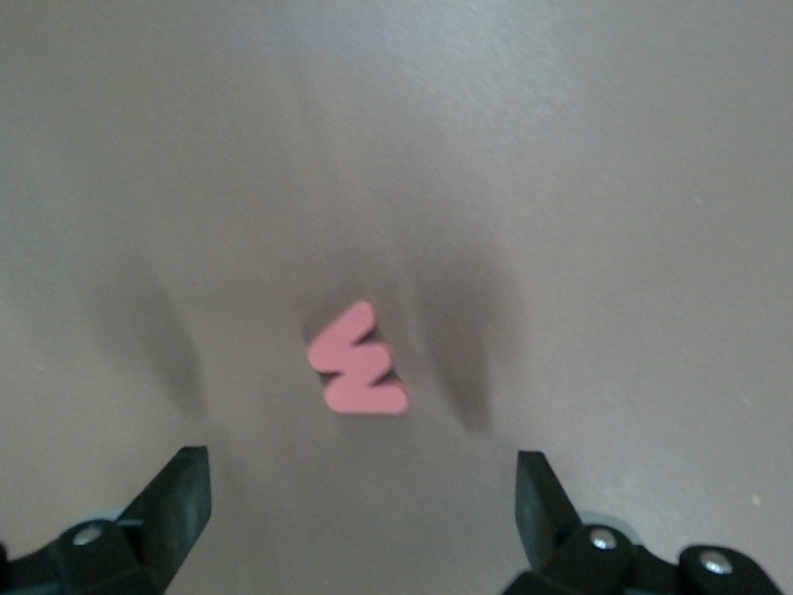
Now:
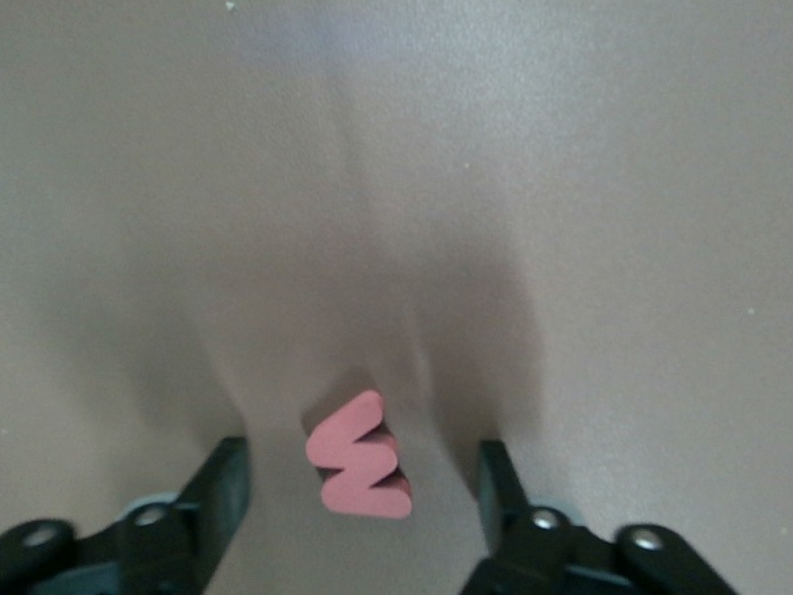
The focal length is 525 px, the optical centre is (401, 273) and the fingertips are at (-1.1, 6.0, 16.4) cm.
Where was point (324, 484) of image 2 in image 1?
[327, 387]
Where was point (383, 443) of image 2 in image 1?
[377, 346]
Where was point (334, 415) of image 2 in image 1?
[331, 326]
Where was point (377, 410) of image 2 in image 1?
[370, 316]
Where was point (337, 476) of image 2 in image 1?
[338, 379]
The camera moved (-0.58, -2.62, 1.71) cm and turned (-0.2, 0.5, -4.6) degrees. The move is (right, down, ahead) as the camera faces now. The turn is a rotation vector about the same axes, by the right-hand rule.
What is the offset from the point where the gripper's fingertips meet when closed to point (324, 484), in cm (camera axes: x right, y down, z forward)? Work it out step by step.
In image 1: (327, 387)
Lens distortion: small
Corrected for the turn = (327, 387) rotated by (0.2, -0.5, 4.6) degrees = (314, 379)
Disparity in y = 379 - 484 = -105 px
Pixels from centre = 379 - 273 = 106 px
Depth = (focal length × move down - pixels from centre × move ahead) / disparity = (525 × (-2.62) - 106 × 1.71) / (-105) = (-1375.5 - 181.26) / (-105) = -1556.76 / (-105) = 14.8 cm
Right of the camera = (x - centre x) × depth / focal length = (324 - 401) × 14.8 / 525 = -2.2 cm
Down from the camera = (y - centre y) × depth / focal length = (484 - 273) × 14.8 / 525 = 5.9 cm
From the fingertips = (right, down, depth) - fingertips = (-2.2, 5.9, 14.8) - (-1.1, 6.0, 16.4) = (-1.1, -0.1, -1.6) cm
Would closing now pinch that exact spot? yes
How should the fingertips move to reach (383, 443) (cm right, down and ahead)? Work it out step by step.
In image 1: (377, 346)
Lens distortion: small
Corrected for the turn = (377, 346) rotated by (0.2, -0.5, 4.6) degrees = (367, 342)
Disparity in y = 342 - 443 = -101 px
Pixels from centre = 342 - 273 = 69 px
Depth = (focal length × move down - pixels from centre × move ahead) / disparity = (525 × (-2.62) - 69 × 1.71) / (-101) = (-1375.5 - 117.99) / (-101) = -1493.49 / (-101) = 14.8 cm
Right of the camera = (x - centre x) × depth / focal length = (383 - 401) × 14.8 / 525 = -0.5 cm
Down from the camera = (y - centre y) × depth / focal length = (443 - 273) × 14.8 / 525 = 4.8 cm
From the fingertips = (right, down, depth) - fingertips = (-0.5, 4.8, 14.8) - (-1.1, 6.0, 16.4) = (0.6, -1.2, -1.6) cm
Would closing now pinch that exact spot? maybe
